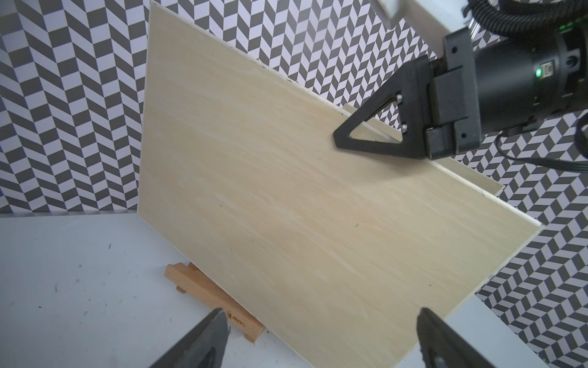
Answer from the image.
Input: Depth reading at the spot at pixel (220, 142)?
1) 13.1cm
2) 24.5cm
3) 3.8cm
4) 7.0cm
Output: 2)
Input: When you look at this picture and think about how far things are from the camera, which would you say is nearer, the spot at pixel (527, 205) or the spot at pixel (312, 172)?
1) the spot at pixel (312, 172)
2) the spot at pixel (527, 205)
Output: 1)
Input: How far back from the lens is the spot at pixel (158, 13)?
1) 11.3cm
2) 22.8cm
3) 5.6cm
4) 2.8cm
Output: 2)
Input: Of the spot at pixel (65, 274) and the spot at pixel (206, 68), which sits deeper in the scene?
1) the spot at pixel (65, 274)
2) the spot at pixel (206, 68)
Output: 1)
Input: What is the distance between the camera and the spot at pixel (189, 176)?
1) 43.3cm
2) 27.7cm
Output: 2)
